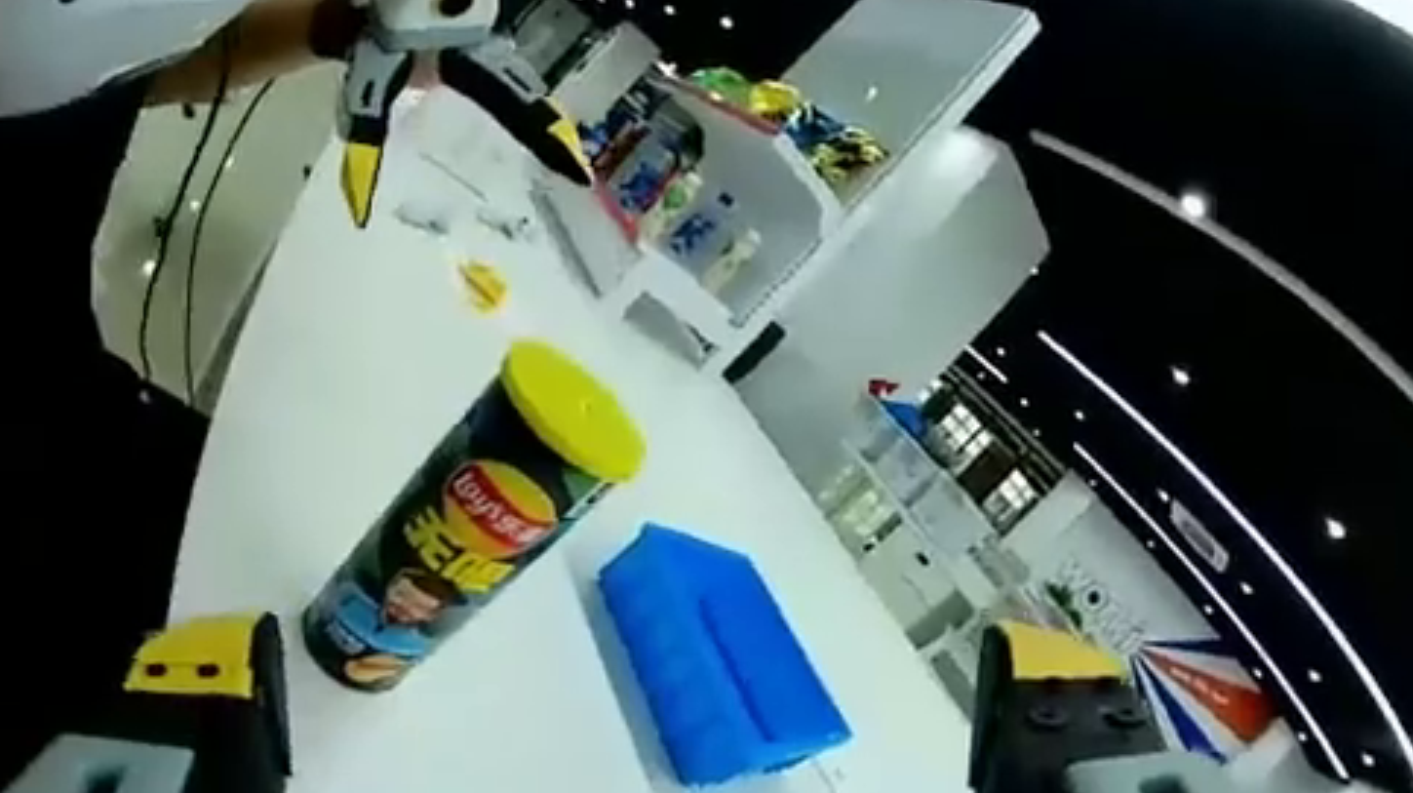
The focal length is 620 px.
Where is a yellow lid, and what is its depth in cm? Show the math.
Position in the image: (577, 416)
Edges: (506, 359), (637, 466)
Span in the image = √((637 - 506)² + (466 - 359)²) = 169 px
Actual span ≈ 6.8 cm
Depth = focal length · actual span / span in the image = 620 · 6.8 / 169 = 24.9 cm
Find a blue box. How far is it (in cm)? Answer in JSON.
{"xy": [732, 724], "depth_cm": 37.1}
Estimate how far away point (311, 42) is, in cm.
37.6
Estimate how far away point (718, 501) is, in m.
0.91
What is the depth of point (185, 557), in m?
0.24
